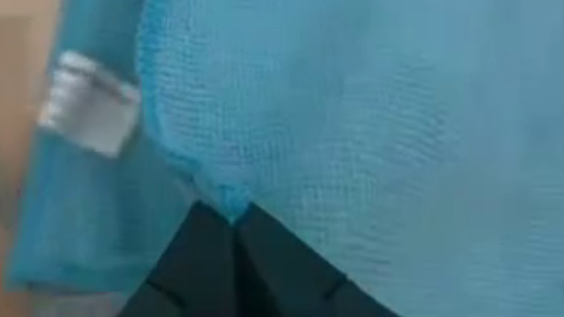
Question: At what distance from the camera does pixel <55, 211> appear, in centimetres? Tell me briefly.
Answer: In camera coordinates, pixel <55, 211> has a depth of 14.9 centimetres.

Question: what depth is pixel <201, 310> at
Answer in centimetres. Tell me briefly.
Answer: Pixel <201, 310> sits 6.8 centimetres from the camera.

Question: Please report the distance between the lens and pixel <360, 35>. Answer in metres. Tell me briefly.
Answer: Seen from the camera, pixel <360, 35> lies at a depth of 0.177 metres.

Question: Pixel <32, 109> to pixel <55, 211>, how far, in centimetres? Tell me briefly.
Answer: The distance of pixel <32, 109> from pixel <55, 211> is about 2.7 centimetres.

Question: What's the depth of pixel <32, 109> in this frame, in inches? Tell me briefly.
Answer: The estimated depth of pixel <32, 109> from the camera is 6.0 inches.

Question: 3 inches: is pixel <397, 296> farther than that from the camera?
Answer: yes

